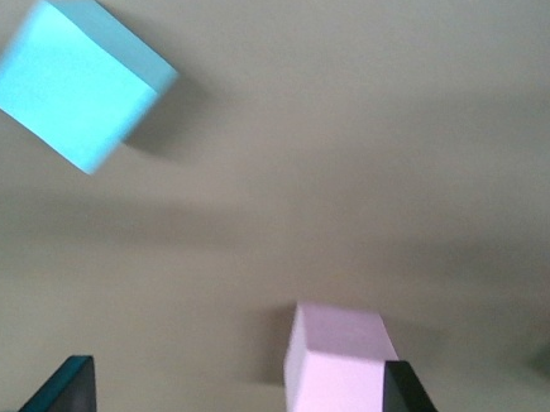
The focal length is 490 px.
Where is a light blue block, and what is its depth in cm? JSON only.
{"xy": [79, 81], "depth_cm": 23.0}
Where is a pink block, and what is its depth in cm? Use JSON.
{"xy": [336, 388], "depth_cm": 29.6}
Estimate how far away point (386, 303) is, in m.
0.35
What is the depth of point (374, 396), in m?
0.30
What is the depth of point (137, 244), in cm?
33.3
